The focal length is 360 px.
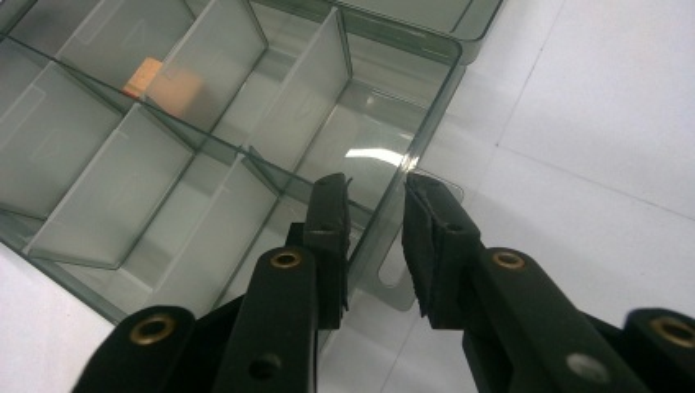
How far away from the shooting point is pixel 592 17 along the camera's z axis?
16.0 centimetres

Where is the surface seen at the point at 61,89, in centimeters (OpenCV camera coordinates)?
(-11.9, -4.5, 14.7)

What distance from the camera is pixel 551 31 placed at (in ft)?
0.526

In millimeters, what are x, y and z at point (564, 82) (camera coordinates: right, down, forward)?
(94, -49, 152)

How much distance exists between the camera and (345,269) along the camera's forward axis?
0.256ft

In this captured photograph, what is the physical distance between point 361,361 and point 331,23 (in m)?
0.123

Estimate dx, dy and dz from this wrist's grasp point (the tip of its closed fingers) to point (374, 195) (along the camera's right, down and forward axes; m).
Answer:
(0.003, -0.007, 0.034)

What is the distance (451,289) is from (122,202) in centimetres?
12.7

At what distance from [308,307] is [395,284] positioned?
0.083 m

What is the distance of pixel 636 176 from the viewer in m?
0.136

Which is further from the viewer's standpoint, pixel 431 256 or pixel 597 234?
pixel 597 234

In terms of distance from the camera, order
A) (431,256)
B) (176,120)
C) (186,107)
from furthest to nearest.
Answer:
(186,107), (176,120), (431,256)

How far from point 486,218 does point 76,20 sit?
0.246 metres

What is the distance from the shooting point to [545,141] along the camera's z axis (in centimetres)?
14.5

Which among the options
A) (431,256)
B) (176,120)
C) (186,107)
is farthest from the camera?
(186,107)

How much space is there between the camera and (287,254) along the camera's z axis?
72 millimetres

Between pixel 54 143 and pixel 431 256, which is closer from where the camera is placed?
pixel 431 256

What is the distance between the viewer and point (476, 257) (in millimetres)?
72

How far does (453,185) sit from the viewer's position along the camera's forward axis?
14.4cm

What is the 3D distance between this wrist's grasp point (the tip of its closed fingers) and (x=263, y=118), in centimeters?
4.9

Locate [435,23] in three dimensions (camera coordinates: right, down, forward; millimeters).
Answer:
(42, -82, 168)

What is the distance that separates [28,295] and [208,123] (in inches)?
4.26

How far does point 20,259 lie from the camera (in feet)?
0.528

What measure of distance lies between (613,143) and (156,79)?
178 millimetres

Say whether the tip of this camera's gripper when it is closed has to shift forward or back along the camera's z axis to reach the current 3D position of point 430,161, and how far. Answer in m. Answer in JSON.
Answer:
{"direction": "forward", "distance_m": 0.036}

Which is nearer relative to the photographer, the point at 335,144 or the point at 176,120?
the point at 176,120

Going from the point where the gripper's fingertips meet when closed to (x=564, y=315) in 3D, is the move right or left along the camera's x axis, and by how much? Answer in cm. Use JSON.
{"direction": "right", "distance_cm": 2.5}
